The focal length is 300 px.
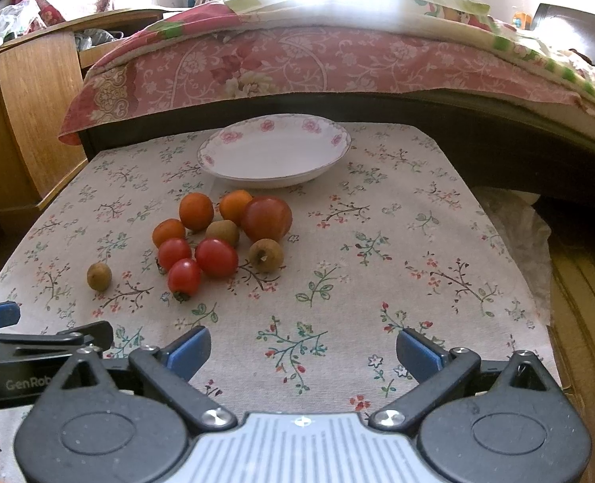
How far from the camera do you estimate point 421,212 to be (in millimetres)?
279

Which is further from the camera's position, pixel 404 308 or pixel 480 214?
pixel 480 214

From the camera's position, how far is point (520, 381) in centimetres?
6.5

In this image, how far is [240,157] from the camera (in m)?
0.367

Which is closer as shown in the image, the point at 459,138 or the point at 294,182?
the point at 294,182

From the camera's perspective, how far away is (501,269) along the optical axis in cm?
21.8

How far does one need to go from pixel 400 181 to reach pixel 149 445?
32.9 cm

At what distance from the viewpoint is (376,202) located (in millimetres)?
294

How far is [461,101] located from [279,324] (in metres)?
0.465

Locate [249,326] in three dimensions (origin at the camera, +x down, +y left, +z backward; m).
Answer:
(0.059, 0.034, -0.200)

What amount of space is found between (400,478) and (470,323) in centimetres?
18.6

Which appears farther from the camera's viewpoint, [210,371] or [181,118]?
[181,118]

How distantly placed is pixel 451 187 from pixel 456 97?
221 millimetres

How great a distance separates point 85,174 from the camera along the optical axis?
0.397m

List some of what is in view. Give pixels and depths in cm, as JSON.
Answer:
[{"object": "pink flowered cover", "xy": [260, 69], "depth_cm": 40.1}, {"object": "large tomato", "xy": [267, 218], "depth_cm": 23.7}]

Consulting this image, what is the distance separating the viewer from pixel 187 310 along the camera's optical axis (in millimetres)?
211

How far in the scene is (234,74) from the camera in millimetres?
404

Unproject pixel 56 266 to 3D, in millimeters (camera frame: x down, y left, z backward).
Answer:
(21, 269, -247)
